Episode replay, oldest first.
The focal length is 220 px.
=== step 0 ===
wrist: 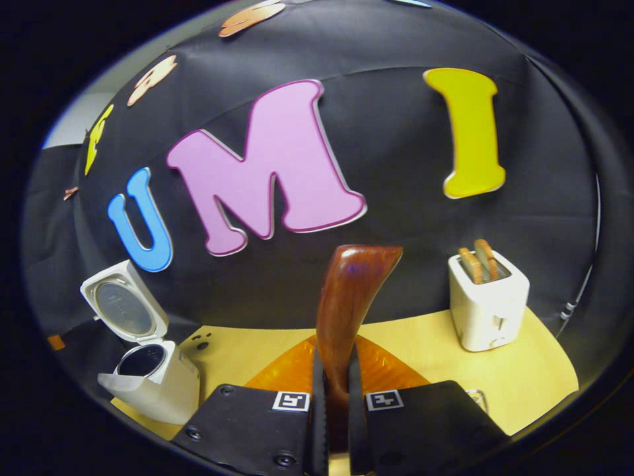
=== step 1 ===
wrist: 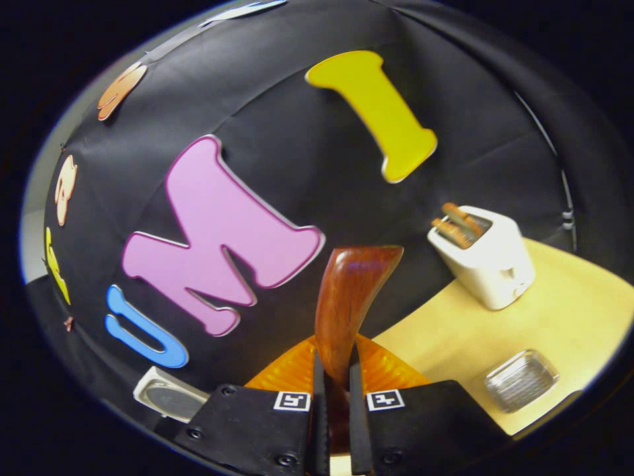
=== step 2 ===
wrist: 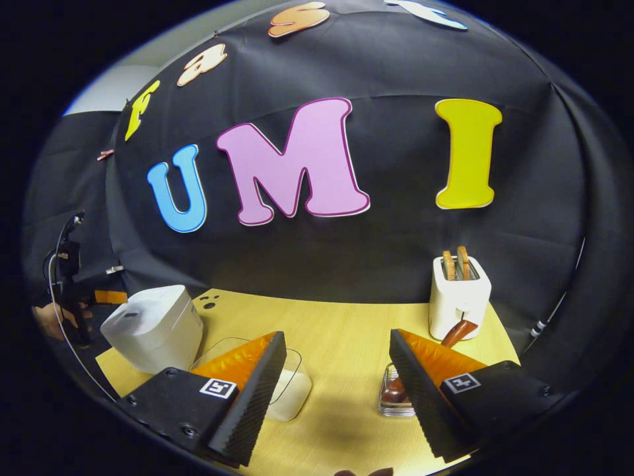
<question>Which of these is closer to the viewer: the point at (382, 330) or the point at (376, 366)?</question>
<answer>the point at (376, 366)</answer>
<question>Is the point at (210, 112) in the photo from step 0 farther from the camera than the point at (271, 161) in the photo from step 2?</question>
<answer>no</answer>
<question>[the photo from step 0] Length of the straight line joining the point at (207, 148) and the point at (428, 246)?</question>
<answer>about 48.9 centimetres</answer>
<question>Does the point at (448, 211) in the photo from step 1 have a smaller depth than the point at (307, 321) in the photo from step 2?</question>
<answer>yes</answer>
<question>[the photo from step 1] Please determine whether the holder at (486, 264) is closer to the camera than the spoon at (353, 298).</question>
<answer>no</answer>
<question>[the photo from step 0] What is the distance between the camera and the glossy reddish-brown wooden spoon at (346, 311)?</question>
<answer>about 8.5 centimetres</answer>
